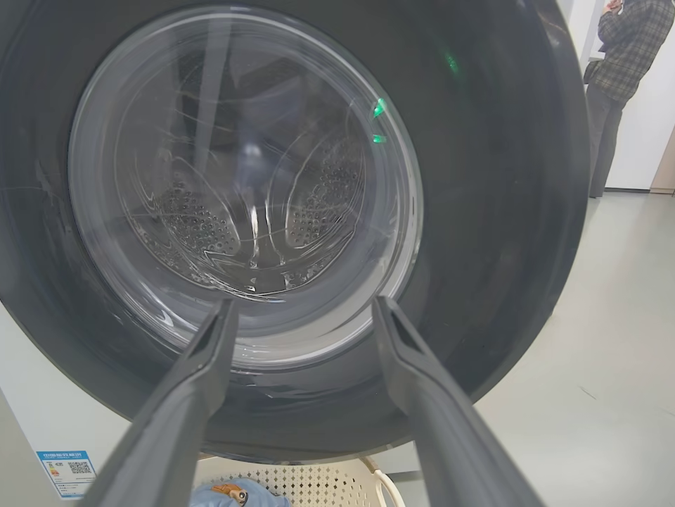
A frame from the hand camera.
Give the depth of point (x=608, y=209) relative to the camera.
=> 2572 mm
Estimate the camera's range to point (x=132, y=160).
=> 312 mm
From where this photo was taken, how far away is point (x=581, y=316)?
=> 1156 mm
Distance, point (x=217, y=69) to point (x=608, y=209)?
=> 3012 mm
